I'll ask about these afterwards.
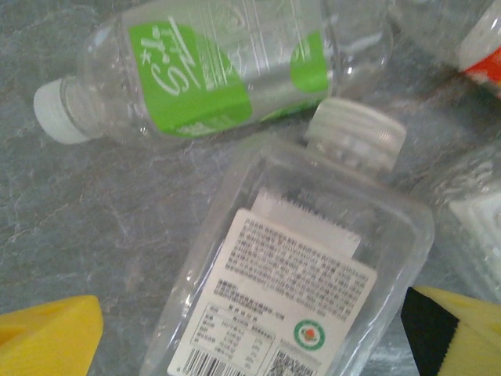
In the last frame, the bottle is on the left.
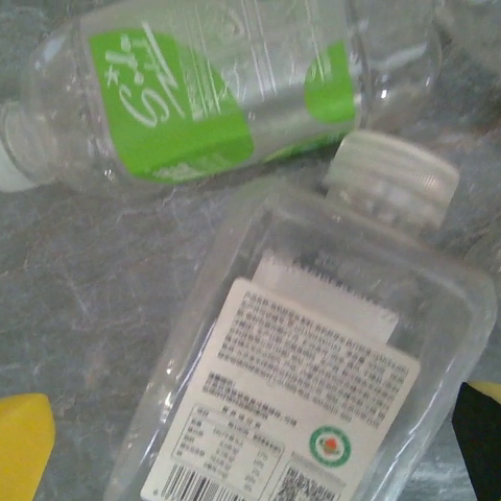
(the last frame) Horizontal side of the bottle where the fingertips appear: right
